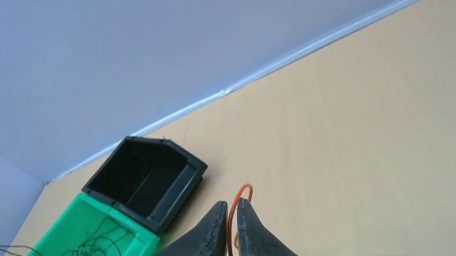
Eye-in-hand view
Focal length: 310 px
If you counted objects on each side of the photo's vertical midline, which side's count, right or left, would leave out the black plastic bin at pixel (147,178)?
right
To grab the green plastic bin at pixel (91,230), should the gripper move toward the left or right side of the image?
left
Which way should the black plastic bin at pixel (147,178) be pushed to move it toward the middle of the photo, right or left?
right
